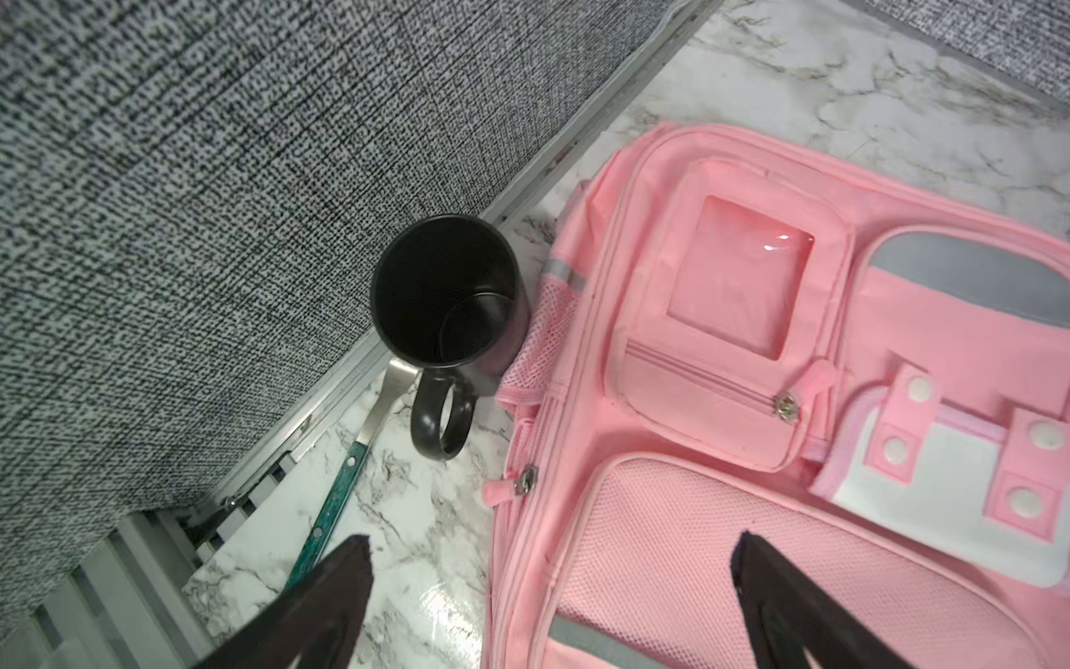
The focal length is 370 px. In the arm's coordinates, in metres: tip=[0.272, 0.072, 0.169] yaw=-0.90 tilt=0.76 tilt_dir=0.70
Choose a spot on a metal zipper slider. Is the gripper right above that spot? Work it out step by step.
Metal zipper slider: pixel (523, 480)
Spot straight below the gripper: (546, 506)
Error right in the picture: about -0.012 m
Error up in the picture: about 0.011 m
Picture right, in the arm's axes = (cos(yaw), sin(yaw)) = (cos(-0.90), sin(-0.90)) = (0.622, -0.783)
Picture up, in the arm's axes = (-sin(yaw), cos(yaw)) = (0.783, 0.622)
Move = error right * picture right + error up * picture up = -0.012 * (0.622, -0.783) + 0.011 * (0.783, 0.622) = (0.001, 0.016) m
Target = tip + move = (0.272, 0.072) + (0.001, 0.016) = (0.273, 0.088) m
Distance to move = sqrt(0.001^2 + 0.016^2) = 0.016 m
Lined up (within 0.02 m)? 0.016 < 0.02, so yes
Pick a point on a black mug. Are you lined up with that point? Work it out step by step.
Black mug: pixel (445, 295)
Spot straight below the gripper: (546, 506)
Error right in the picture: about -0.068 m
Error up in the picture: about 0.120 m
Picture right, in the arm's axes = (cos(yaw), sin(yaw)) = (cos(-0.90), sin(-0.90)) = (0.622, -0.783)
Picture up, in the arm's axes = (-sin(yaw), cos(yaw)) = (0.783, 0.622)
Move = error right * picture right + error up * picture up = -0.068 * (0.622, -0.783) + 0.120 * (0.783, 0.622) = (0.052, 0.128) m
Target = tip + move = (0.272, 0.072) + (0.052, 0.128) = (0.324, 0.200) m
Distance to move = sqrt(0.052^2 + 0.128^2) = 0.138 m
Lined up (within 0.02 m)? 0.138 >= 0.02, so no
